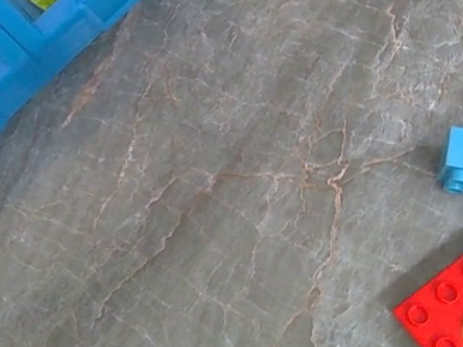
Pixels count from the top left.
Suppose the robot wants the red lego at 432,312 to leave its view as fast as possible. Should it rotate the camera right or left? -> left
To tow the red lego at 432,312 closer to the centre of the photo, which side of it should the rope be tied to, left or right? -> left
